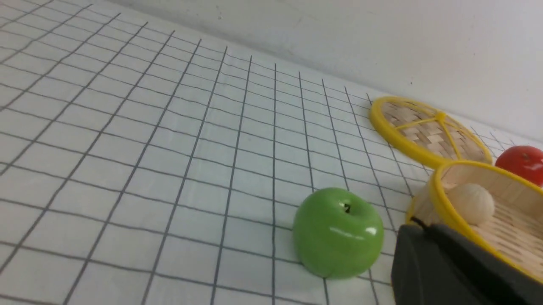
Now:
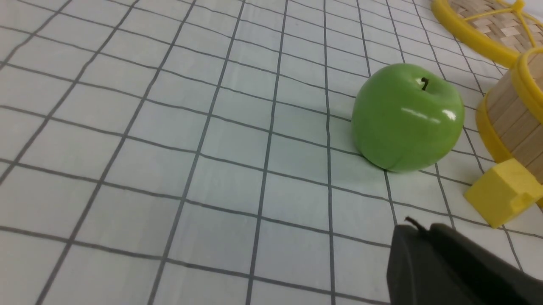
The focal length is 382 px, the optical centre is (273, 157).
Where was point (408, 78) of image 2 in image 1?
[335, 203]
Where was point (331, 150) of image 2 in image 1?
[276, 260]
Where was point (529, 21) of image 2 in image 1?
[451, 129]
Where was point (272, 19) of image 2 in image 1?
[228, 135]
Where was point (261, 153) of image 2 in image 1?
[211, 268]
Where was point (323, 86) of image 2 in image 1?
[270, 198]
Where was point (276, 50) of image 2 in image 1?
[230, 165]
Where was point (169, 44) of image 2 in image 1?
[133, 166]
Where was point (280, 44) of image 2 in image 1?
[234, 159]
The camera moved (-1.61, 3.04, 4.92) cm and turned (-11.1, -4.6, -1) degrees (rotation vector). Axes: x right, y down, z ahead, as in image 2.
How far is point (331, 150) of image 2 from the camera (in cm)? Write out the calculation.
Same point in image 1: (276, 260)
Lens distortion: small
With the camera's turn undone = (276, 260) rotated by (11.1, 4.6, 1) degrees = (305, 184)
Shift in y = 184 - 150 = 34 px
Pixels from centre = 184 - 157 = 27 px
Depth = (focal length · move down - pixels from centre · move ahead) / shift = (382 · 3.04 - 27 · 4.92) / 34 = (1161.28 - 132.84) / 34 = 1028.44 / 34 = 30.2 cm
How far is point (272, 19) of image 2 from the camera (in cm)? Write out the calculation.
Same point in image 1: (228, 135)
Lens distortion: small
With the camera's turn undone = (228, 135) rotated by (11.1, 4.6, 1) degrees = (259, 59)
Shift in y = 59 - 19 = 40 px
Pixels from centre = 59 - 157 = -98 px
Depth = (focal length · move down - pixels from centre · move ahead) / shift = (382 · 3.04 - (-98) · 4.92) / 40 = (1161.28 - (-482.16)) / 40 = 1643.44 / 40 = 41.1 cm
